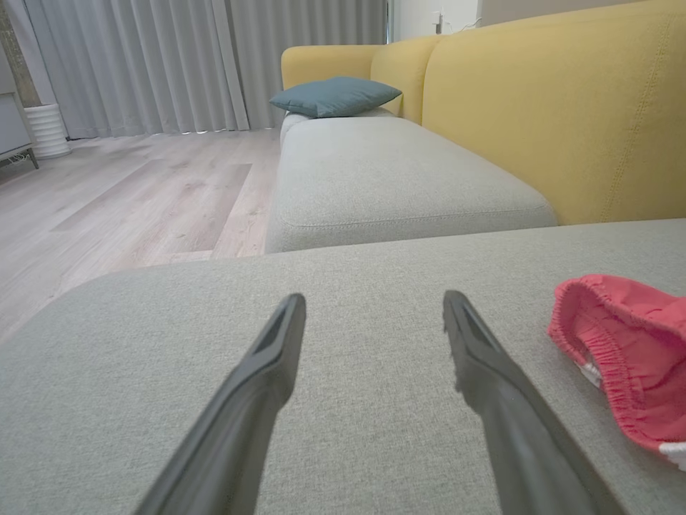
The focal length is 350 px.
The distance between the camera and pixel (514, 162) comes out to 837 mm.
Measured from the camera, pixel (406, 396) is 225 mm away.
Between pixel (248, 134) and pixel (468, 36), the one more in the foreground is pixel (468, 36).
Between pixel (559, 342) and pixel (55, 126), the greater distance from the camera belongs to pixel (55, 126).
